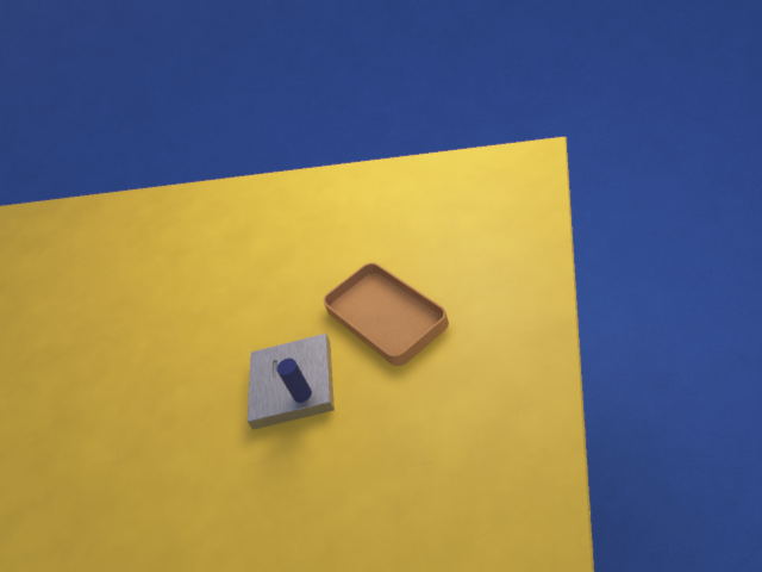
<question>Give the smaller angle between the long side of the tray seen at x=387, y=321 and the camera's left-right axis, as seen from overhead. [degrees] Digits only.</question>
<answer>50</answer>
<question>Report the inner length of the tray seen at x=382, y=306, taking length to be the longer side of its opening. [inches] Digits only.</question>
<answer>5.8</answer>
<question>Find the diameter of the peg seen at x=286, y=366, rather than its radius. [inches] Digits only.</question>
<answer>0.9</answer>
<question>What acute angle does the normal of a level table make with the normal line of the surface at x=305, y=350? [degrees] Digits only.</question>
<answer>0</answer>
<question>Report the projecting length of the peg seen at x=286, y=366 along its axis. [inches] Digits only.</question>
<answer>2.1</answer>
